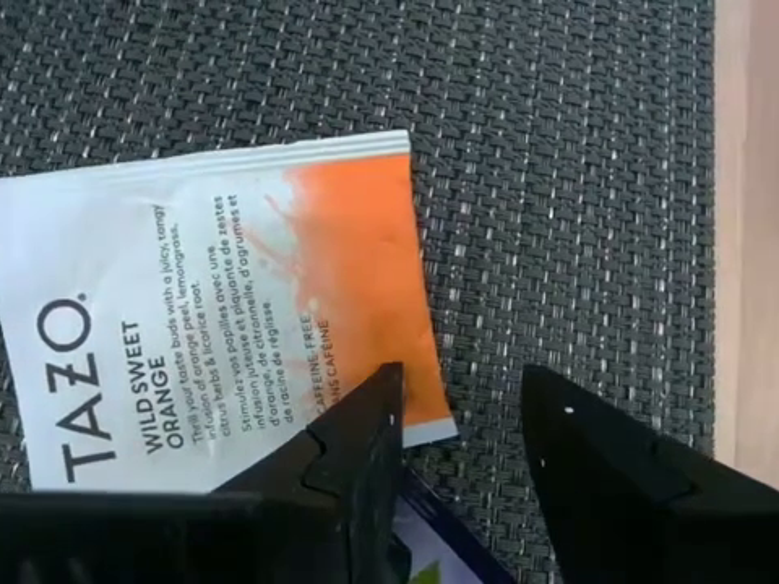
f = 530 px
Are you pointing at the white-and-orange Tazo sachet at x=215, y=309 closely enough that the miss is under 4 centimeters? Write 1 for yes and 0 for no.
0

